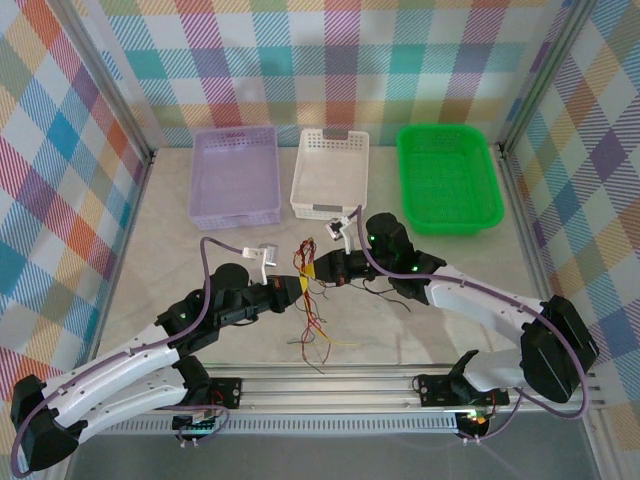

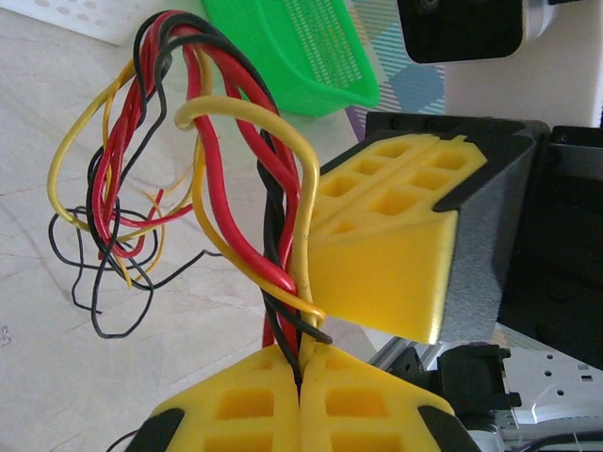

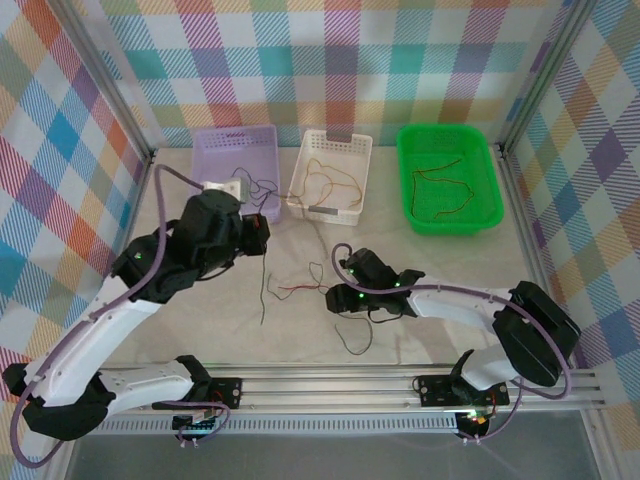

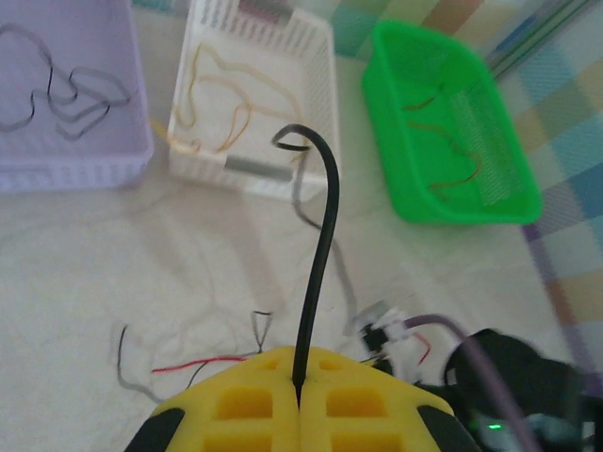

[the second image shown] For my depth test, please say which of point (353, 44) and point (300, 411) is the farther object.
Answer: My answer is point (353, 44).
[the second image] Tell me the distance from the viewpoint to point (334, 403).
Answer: Point (334, 403) sits about 2.8 in away.
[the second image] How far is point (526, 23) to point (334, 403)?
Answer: Around 4.4 in, point to point.
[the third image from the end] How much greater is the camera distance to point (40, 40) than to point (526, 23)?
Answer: Roughly 7.7 in.
